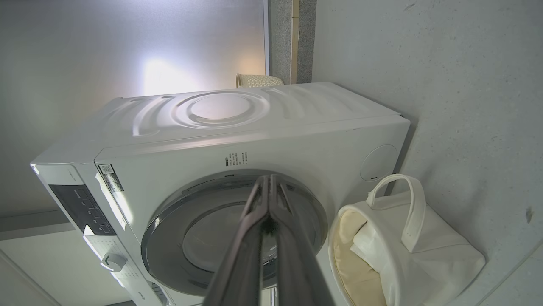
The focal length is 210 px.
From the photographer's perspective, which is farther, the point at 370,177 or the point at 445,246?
the point at 370,177

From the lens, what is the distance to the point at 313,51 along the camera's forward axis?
0.992 metres

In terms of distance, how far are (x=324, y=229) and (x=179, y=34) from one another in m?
1.195

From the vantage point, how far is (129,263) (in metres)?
0.513

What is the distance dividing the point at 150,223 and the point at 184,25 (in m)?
1.076

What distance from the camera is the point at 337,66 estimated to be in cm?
83.7

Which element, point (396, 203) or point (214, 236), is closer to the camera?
point (396, 203)

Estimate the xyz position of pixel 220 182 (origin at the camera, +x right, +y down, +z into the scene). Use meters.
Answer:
(-0.103, 0.062, 0.431)

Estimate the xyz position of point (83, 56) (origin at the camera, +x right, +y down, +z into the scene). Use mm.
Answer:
(-958, -495, 1018)

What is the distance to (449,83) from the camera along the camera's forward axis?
421 mm

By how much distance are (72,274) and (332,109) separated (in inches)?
76.20

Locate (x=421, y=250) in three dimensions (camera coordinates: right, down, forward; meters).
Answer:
(0.281, 0.182, 0.376)

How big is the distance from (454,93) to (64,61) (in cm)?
158.6

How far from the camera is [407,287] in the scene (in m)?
0.353

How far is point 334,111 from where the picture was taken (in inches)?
22.17

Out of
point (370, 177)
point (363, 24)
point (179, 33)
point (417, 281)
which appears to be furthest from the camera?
point (179, 33)

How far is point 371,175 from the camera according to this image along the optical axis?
555 mm

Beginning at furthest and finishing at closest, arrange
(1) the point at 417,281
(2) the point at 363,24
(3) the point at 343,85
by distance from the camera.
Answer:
1. (3) the point at 343,85
2. (2) the point at 363,24
3. (1) the point at 417,281

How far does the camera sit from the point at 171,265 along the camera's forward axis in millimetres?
550

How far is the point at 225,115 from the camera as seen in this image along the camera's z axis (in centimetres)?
53.8

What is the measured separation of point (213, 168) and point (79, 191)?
258 mm

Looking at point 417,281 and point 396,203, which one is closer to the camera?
point 417,281

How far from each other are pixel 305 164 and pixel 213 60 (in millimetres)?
1008
